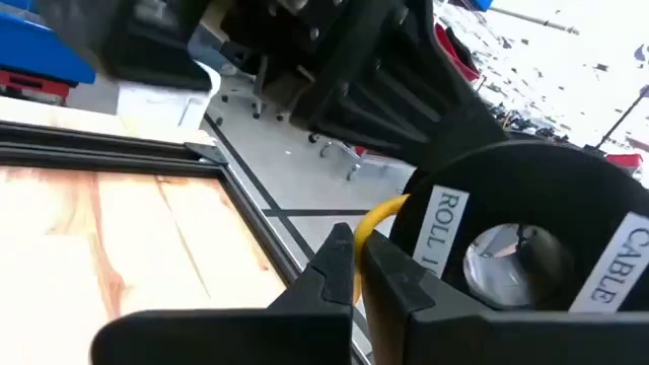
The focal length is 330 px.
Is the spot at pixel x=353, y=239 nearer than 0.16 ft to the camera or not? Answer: no
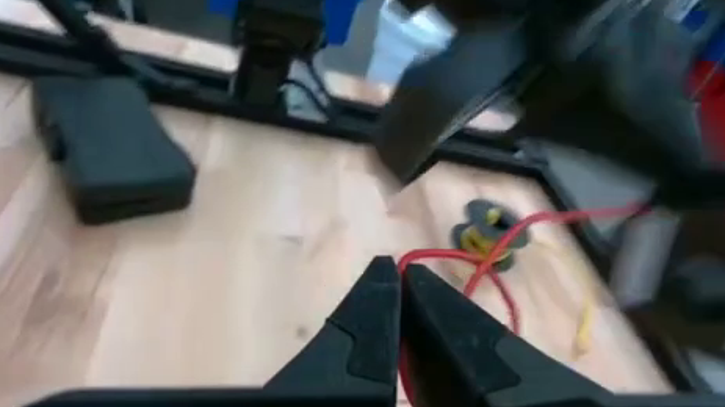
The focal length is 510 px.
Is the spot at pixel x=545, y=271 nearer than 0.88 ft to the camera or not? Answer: no
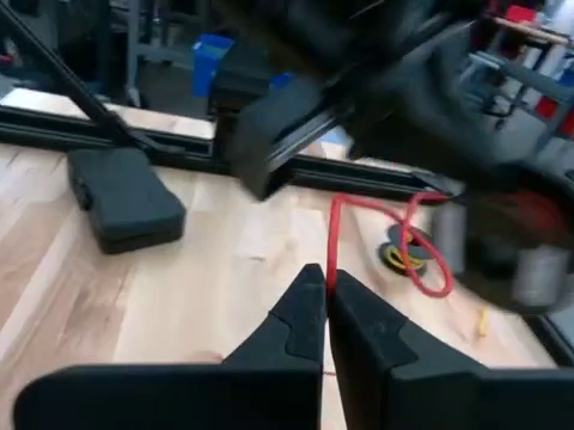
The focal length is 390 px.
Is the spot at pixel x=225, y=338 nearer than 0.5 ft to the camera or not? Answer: no
